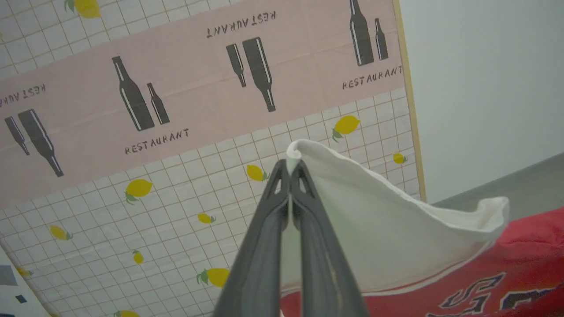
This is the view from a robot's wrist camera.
Prompt: Can you tell if the spot at (x=226, y=243) is closer to the camera than the spot at (x=422, y=145)? Reply YES or NO.
Response: YES

Prompt: What depth would a depth sensor at the camera report for the spot at (x=304, y=80)? [centimetres] No need to be exact.
Response: 55 cm

Prompt: Depth reading at the spot at (x=400, y=111)? [centimetres] No need to be exact.
Response: 60 cm

Prompt: How much distance separates the camera from the spot at (x=257, y=61)? [centimetres] No need to be exact.
Response: 53 cm

Prompt: What depth does the camera see the spot at (x=214, y=138) at? [centimetres] No need to be exact.
Response: 56 cm

Prompt: From where this photo was taken, how far away is the spot at (x=178, y=259)? [centimetres] No need to be exact.
Response: 63 cm

